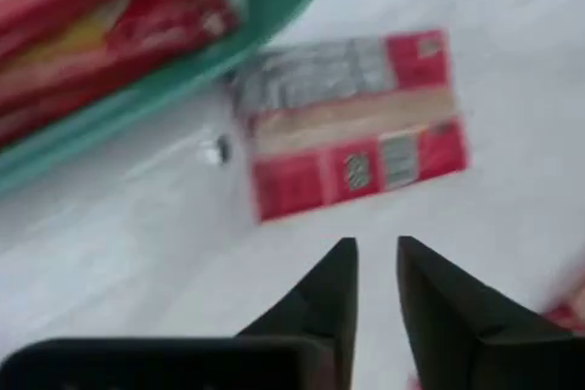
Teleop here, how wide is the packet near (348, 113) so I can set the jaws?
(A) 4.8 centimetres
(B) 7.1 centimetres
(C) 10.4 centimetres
C
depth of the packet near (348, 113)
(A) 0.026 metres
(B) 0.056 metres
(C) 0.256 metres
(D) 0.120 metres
C
